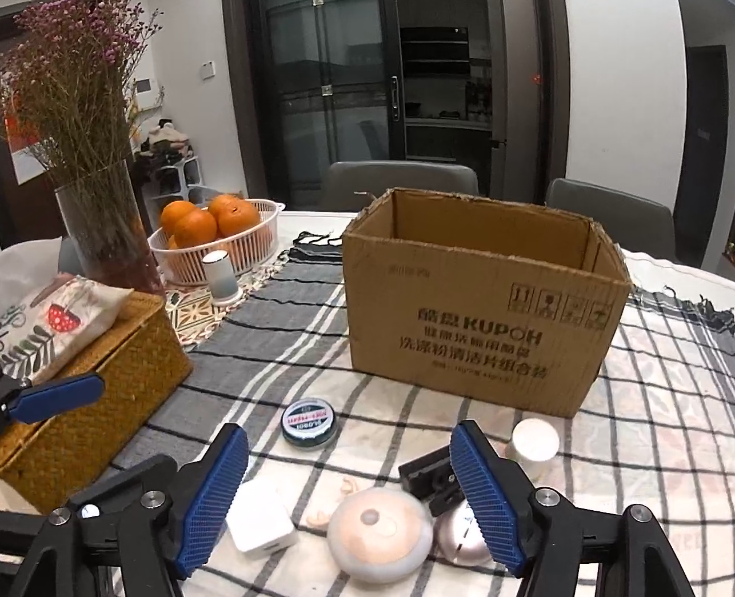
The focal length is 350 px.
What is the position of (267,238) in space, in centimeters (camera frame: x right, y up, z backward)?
(-16.9, 10.5, -58.0)

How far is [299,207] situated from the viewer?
1.898 metres

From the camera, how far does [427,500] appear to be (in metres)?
0.232

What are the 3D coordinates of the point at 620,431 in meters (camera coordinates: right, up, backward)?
(0.251, -0.121, -0.261)

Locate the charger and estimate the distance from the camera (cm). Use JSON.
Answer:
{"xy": [263, 522], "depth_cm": 19.8}

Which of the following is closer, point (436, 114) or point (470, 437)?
point (470, 437)

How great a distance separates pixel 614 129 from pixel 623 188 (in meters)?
0.264

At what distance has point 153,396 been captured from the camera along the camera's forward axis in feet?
1.000

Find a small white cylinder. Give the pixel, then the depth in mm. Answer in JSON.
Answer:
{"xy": [221, 279], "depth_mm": 468}

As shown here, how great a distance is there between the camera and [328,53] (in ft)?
4.538

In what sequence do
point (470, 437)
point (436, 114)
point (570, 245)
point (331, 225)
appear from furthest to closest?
point (436, 114)
point (331, 225)
point (570, 245)
point (470, 437)

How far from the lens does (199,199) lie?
67.02 inches

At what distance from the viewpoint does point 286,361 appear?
375 millimetres

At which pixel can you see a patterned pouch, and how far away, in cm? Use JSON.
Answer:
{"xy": [51, 325], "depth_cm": 22.4}

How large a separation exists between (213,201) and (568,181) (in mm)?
754

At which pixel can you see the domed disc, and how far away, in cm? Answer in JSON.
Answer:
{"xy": [380, 531], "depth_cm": 18.5}

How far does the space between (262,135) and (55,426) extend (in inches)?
72.38

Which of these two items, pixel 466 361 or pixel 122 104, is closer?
pixel 466 361

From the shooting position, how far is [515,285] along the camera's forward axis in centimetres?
23.8

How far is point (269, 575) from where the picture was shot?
180 mm

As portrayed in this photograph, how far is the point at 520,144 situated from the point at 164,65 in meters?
1.974

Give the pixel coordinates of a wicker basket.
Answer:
[107, 402]
